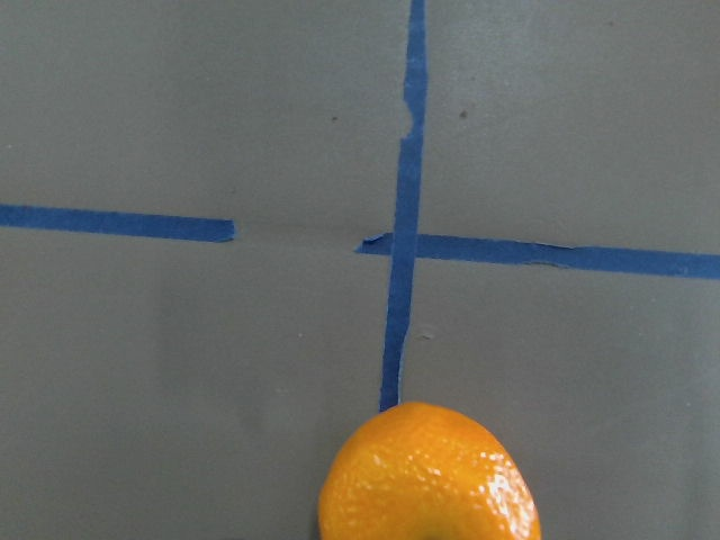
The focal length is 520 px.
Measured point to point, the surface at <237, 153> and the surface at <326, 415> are 4.6 inches apart.
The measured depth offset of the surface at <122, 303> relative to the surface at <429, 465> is 2.5 inches.
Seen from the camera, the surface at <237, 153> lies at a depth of 8.9 inches.
